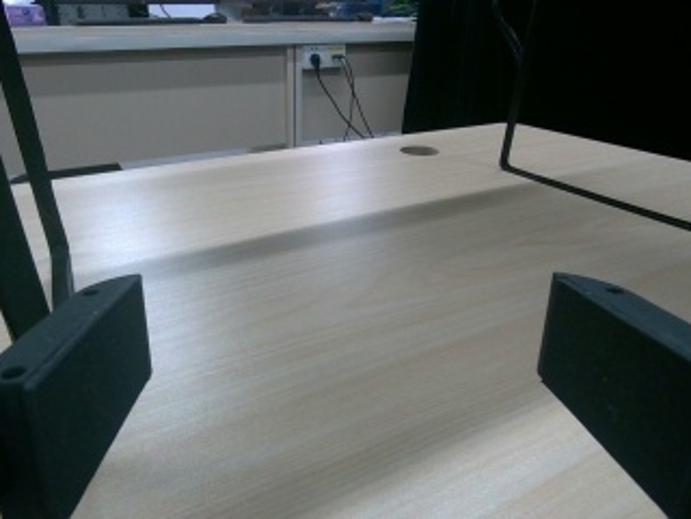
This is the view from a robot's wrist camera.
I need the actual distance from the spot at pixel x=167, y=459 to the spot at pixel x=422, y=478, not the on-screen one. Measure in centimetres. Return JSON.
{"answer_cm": 9.3}
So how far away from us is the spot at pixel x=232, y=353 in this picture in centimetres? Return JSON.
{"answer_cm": 22.4}
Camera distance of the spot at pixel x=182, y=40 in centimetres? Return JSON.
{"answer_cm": 139.2}
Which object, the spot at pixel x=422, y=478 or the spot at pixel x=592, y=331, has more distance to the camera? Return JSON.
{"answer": "spot at pixel x=422, y=478"}
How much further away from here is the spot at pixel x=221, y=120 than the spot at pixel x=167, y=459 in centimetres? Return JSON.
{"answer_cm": 140.4}
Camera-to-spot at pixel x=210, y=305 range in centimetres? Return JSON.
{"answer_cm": 26.1}
